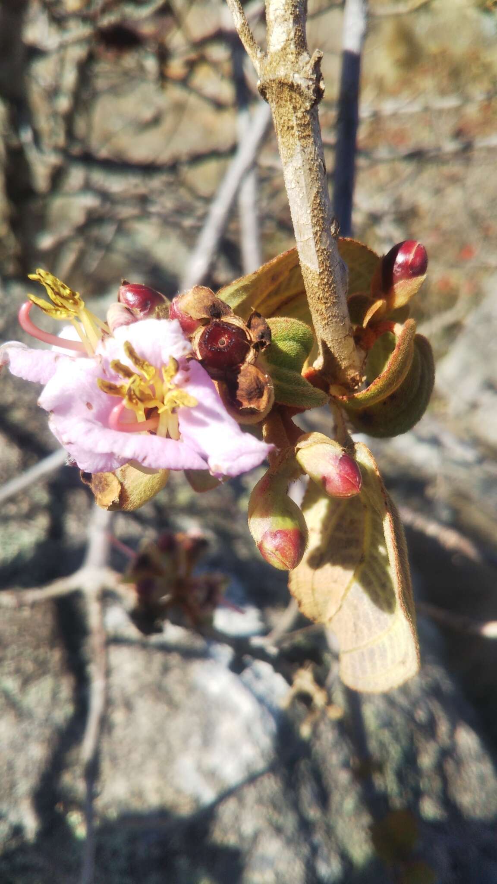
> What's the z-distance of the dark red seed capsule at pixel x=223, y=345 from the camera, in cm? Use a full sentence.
The camera is separated from the dark red seed capsule at pixel x=223, y=345 by 10.1 centimeters.
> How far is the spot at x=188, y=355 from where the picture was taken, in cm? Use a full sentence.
In camera coordinates, the spot at x=188, y=355 has a depth of 10.4 centimeters.
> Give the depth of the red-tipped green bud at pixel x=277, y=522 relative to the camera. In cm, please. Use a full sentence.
Seen from the camera, the red-tipped green bud at pixel x=277, y=522 lies at a depth of 10.8 centimeters.
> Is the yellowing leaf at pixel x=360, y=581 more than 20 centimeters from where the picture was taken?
no
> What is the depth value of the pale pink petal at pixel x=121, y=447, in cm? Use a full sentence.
The distance from the camera to the pale pink petal at pixel x=121, y=447 is 9.7 centimeters.
